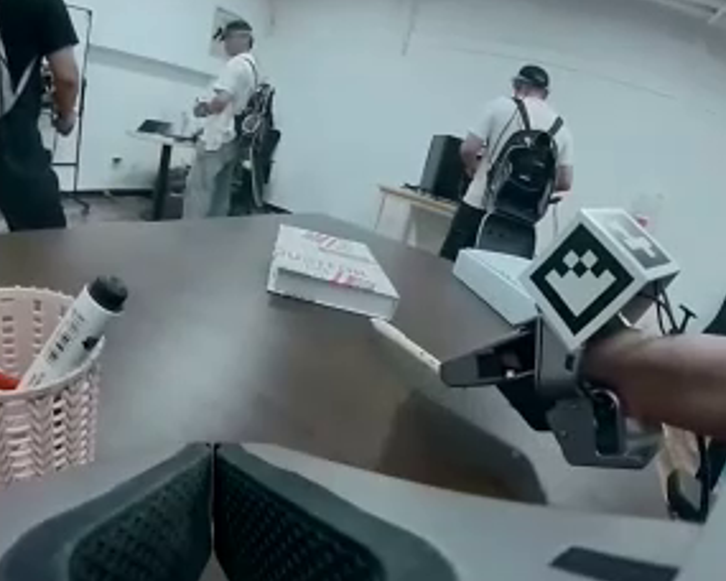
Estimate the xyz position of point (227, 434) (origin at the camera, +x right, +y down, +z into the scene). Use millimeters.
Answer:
(-88, 103, 251)

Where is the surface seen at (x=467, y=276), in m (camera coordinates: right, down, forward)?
(0.220, -0.028, 0.856)

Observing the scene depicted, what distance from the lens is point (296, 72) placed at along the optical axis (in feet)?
13.40

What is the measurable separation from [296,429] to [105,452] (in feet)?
0.46

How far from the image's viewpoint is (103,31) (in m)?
2.31

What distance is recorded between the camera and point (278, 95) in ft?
13.90

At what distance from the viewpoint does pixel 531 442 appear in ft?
1.25

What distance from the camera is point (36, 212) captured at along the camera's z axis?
0.99 meters

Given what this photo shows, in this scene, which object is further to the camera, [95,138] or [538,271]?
[95,138]

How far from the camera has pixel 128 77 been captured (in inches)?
107.82

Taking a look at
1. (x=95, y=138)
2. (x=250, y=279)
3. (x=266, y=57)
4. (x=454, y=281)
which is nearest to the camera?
(x=250, y=279)

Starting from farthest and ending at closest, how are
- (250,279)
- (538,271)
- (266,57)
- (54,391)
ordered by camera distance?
(266,57), (250,279), (538,271), (54,391)

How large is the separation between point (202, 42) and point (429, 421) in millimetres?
4327

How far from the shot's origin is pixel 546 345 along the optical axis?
0.916 ft

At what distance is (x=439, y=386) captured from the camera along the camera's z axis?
1.394ft

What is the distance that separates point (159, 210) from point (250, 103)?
1.41 metres

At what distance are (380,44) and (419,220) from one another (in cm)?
188.1

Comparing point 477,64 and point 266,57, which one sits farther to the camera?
point 266,57

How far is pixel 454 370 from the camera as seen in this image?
348 millimetres

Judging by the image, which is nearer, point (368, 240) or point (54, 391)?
point (54, 391)

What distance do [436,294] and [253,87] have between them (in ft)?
7.55

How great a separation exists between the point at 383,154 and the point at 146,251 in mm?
3756

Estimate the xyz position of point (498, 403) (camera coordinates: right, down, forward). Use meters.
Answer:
(0.147, 0.119, 0.430)
